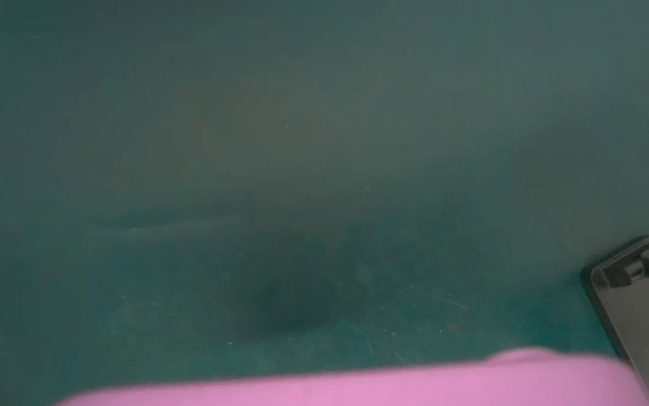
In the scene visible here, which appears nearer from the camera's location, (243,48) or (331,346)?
(331,346)

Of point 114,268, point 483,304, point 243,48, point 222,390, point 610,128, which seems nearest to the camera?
point 222,390

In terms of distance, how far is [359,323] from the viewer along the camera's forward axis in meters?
0.249

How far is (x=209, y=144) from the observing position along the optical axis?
0.265 m

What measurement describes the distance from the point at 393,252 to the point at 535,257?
10.2 centimetres

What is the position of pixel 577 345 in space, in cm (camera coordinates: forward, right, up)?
(26.1, 17.2, -9.1)

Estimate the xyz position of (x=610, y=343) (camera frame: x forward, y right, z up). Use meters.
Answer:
(0.265, 0.198, -0.091)

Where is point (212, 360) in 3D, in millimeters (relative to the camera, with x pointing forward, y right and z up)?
(234, -66, -88)

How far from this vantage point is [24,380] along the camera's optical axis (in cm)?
22.0

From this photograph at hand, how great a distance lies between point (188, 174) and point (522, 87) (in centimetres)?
25.2

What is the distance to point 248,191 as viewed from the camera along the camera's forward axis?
26.1 cm

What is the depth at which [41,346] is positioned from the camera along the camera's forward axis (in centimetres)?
22.5

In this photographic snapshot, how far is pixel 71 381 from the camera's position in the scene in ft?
0.732

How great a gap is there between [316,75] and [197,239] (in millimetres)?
133

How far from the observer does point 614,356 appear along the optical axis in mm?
263

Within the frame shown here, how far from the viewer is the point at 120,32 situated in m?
0.276

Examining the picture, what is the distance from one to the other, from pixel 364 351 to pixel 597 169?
8.60 inches

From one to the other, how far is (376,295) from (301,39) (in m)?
0.177

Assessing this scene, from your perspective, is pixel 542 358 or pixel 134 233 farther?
pixel 134 233

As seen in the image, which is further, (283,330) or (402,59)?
(402,59)

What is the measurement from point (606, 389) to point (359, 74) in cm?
27.3

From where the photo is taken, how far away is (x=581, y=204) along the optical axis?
11.29 inches

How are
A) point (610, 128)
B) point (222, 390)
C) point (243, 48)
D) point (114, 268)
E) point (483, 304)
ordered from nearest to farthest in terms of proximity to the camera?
point (222, 390), point (114, 268), point (483, 304), point (243, 48), point (610, 128)
